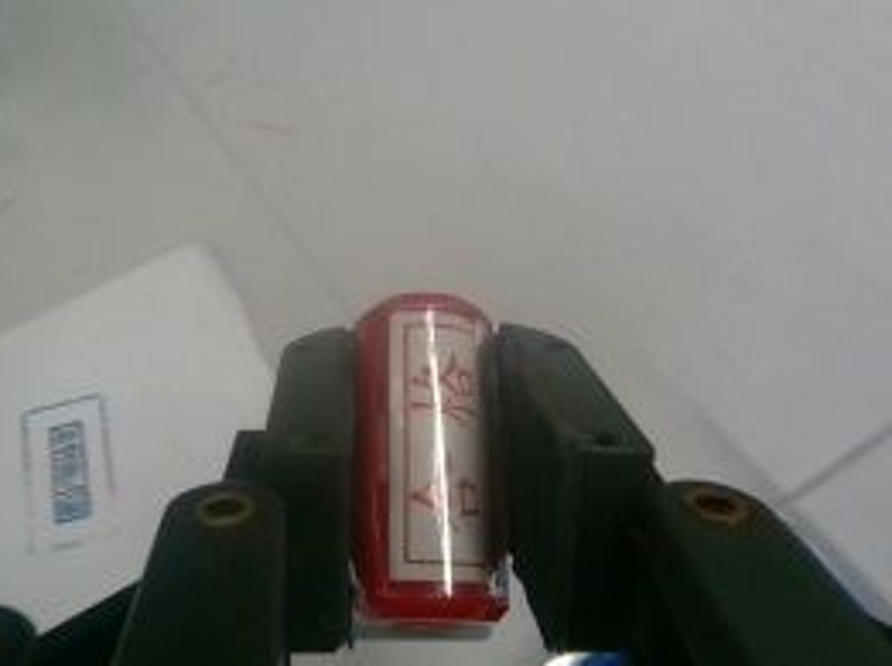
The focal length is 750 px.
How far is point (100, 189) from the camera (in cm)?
26.7
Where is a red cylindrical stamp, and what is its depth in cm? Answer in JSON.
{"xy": [425, 551], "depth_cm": 8.6}
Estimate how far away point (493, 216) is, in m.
0.255
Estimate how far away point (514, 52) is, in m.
0.299
